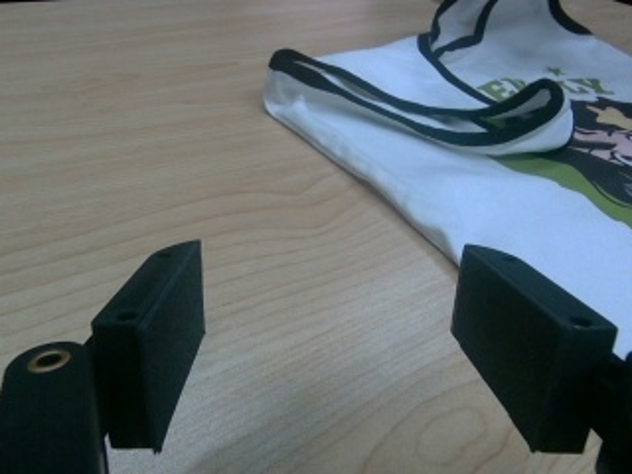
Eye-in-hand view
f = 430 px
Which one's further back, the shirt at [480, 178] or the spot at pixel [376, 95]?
spot at pixel [376, 95]
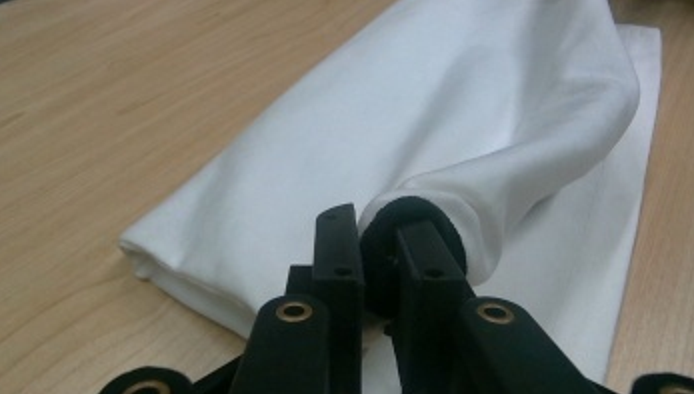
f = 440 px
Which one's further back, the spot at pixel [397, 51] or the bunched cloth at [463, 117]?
spot at pixel [397, 51]
